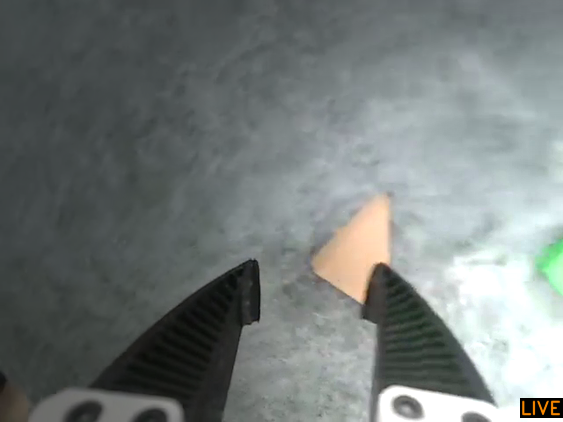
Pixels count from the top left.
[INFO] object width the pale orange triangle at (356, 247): 2 centimetres.
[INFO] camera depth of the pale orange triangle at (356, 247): 14 centimetres.
